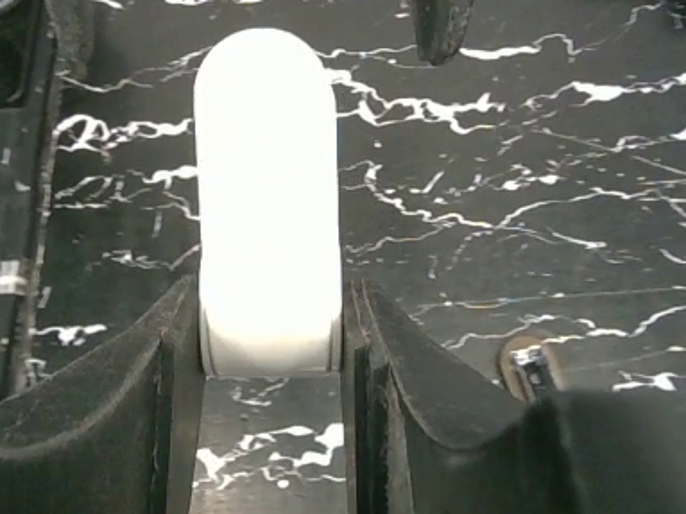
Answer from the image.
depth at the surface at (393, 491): 3.5in
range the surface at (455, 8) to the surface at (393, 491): 4.2in
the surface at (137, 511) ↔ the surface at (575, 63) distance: 16.4in
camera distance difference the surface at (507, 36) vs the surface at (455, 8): 11.5in
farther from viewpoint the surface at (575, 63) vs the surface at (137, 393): the surface at (575, 63)
